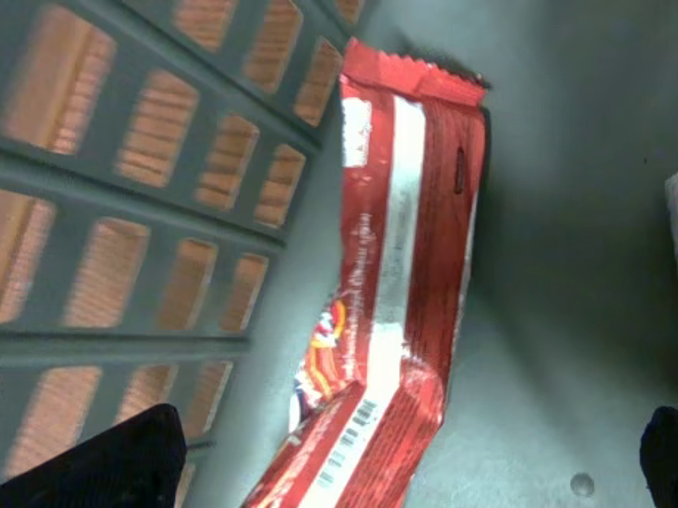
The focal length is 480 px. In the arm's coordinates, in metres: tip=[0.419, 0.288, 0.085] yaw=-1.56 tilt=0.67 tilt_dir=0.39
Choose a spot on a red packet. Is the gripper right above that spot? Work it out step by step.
Red packet: pixel (378, 361)
Where the gripper would land: (457, 402)
Offset right in the picture ≈ -0.017 m
Offset up in the picture ≈ 0.013 m
Picture right, in the arm's axes = (cos(yaw), sin(yaw)) = (cos(-1.56), sin(-1.56)) = (0.011, -1.000)
Picture up, in the arm's axes = (-sin(yaw), cos(yaw)) = (1.000, 0.011)
Move = offset right * picture right + offset up * picture up = -0.017 * (0.011, -1.000) + 0.013 * (1.000, 0.011) = (0.013, 0.017) m
New position = tip + move = (0.419, 0.288) + (0.013, 0.017) = (0.432, 0.305) m
Length of the move = sqrt(0.013^2 + 0.017^2) = 0.021 m
Lined up (within 0.02 m)? 0.021 >= 0.02, so no
